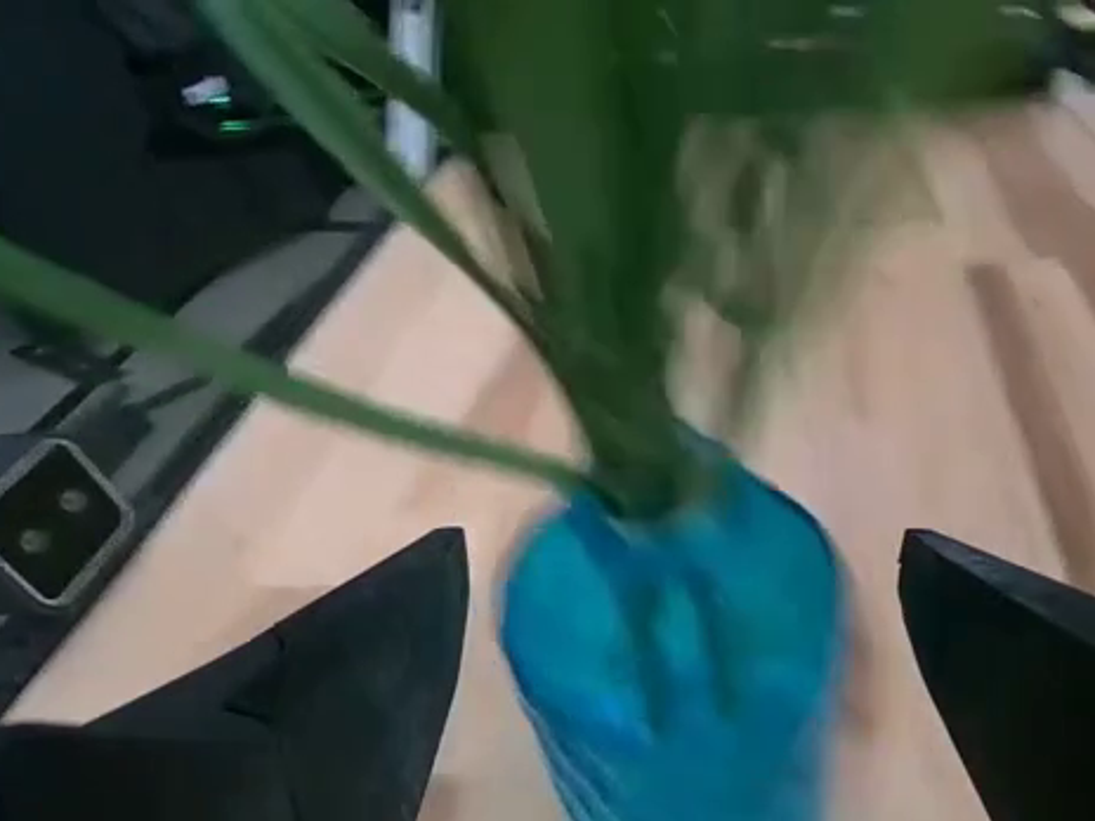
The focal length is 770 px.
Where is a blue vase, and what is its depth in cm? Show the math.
Location: (673, 616)
Opposite edges: (506, 654), (841, 654)
Apparent size = 841 - 506 = 335 px
Real size ≈ 5.7 cm
Depth = focal length · real size / apparent size = 770 · 5.7 / 335 = 13.1 cm
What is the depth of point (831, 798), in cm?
18.3
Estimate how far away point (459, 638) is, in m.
0.100
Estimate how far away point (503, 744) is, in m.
0.205
